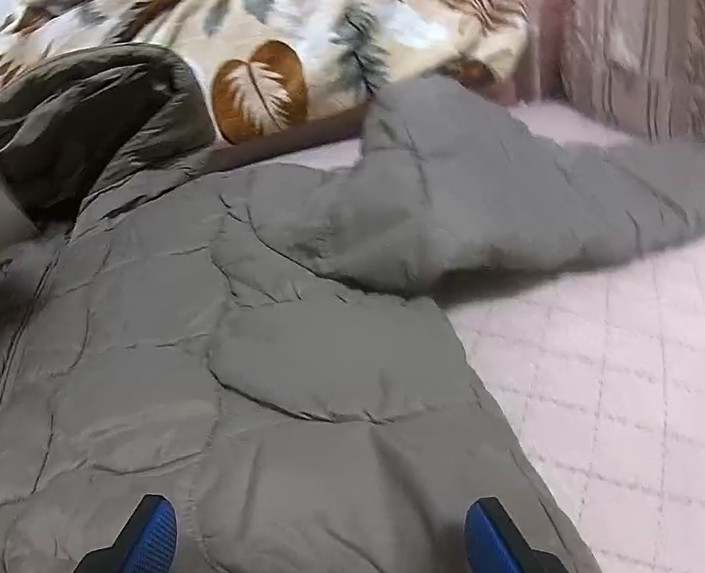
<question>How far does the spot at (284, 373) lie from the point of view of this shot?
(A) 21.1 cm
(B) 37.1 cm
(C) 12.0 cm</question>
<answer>(A) 21.1 cm</answer>
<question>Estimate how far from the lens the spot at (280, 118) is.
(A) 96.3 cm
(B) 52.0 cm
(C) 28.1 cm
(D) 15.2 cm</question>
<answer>(B) 52.0 cm</answer>
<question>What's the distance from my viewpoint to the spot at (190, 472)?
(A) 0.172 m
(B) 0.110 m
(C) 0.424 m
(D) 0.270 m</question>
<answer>(A) 0.172 m</answer>
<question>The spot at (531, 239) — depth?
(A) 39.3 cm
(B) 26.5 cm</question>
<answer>(B) 26.5 cm</answer>
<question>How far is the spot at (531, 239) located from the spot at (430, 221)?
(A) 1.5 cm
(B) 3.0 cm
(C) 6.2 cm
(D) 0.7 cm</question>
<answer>(C) 6.2 cm</answer>
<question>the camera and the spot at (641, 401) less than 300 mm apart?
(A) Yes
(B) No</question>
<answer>(A) Yes</answer>
